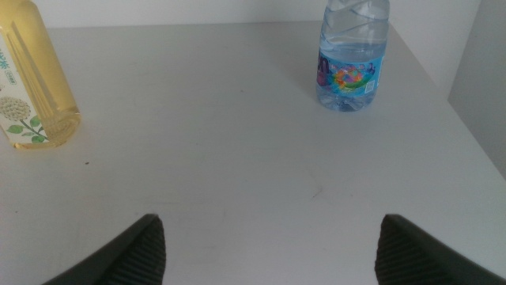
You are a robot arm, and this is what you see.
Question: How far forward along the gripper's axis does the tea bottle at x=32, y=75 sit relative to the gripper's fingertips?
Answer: roughly 0.218 meters

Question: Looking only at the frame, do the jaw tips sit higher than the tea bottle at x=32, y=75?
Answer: no

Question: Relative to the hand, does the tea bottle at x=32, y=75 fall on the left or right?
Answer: left

